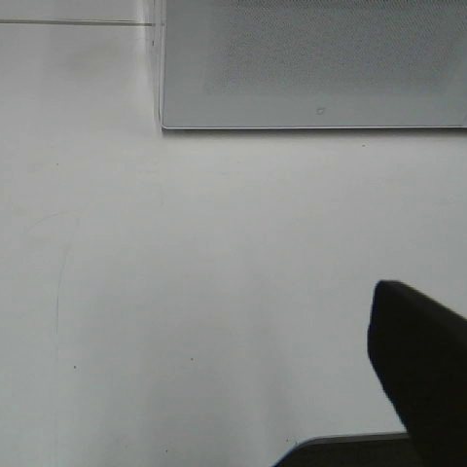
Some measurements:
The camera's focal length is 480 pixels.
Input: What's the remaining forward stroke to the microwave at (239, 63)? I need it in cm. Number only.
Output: 41.4
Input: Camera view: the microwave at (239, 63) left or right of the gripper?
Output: right
